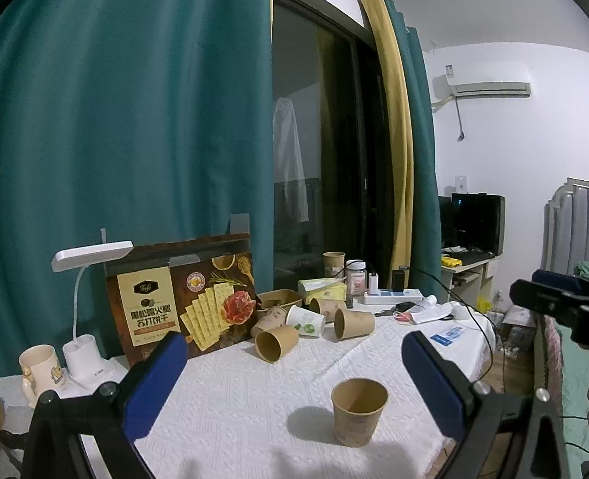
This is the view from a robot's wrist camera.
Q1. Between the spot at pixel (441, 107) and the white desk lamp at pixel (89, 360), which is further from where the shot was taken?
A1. The spot at pixel (441, 107)

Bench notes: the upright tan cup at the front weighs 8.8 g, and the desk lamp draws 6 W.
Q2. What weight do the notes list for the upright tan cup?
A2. The notes list it at 8.8 g.

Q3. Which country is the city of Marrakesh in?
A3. Marrakesh is in Morocco.

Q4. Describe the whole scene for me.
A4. A white tabletop holds an upright tan cup near the gripper, with more cups, some on their sides, grouped further back beside a dark printed box. A white lamp stands on the left, and teal and yellow curtains hang around a dark window. On the right are a desk with a black monitor and a wall-mounted air conditioner.

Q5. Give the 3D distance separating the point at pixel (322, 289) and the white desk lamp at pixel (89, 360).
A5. 623 millimeters

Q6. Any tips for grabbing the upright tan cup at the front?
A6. Grip the sides gently; don't crush it.

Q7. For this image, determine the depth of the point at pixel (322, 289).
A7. 702 millimeters

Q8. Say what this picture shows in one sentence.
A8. A robot gripper's view of a white table with paper cups, a printed food box and a desk lamp, in a room with long curtains.

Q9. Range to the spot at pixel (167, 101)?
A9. 510 millimeters

